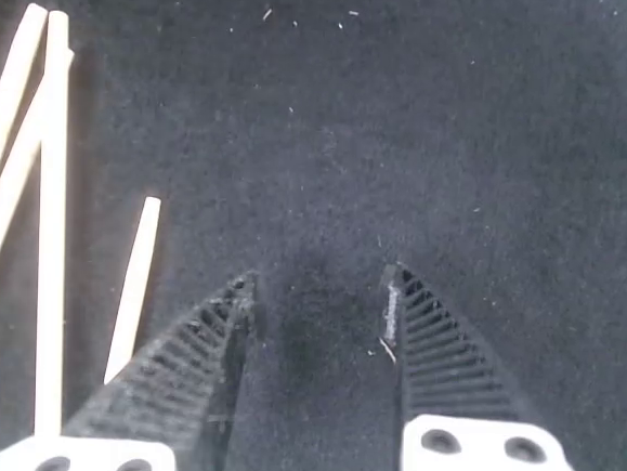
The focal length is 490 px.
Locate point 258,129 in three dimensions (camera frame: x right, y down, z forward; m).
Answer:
(-0.016, -0.031, 0.144)

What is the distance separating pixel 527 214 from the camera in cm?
15.0

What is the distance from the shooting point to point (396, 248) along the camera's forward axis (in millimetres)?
145

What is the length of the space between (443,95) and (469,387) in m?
0.092

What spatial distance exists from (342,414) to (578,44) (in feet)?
0.449

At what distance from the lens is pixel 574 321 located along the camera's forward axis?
0.489 ft

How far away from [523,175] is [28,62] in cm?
14.7

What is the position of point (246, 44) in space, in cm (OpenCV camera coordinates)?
(-2.0, -5.6, 14.5)

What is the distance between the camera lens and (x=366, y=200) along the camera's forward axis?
145 millimetres

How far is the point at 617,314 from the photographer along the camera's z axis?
0.151 meters

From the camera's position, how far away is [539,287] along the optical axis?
14.9cm

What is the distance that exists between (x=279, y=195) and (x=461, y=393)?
0.250 feet

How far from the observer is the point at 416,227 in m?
0.146

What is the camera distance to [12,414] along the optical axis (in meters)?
0.133

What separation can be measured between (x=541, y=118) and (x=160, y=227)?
0.121 m

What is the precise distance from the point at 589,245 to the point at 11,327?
0.557ft

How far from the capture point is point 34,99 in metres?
0.136

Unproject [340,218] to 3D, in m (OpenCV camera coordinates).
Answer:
(0.008, -0.005, 0.144)
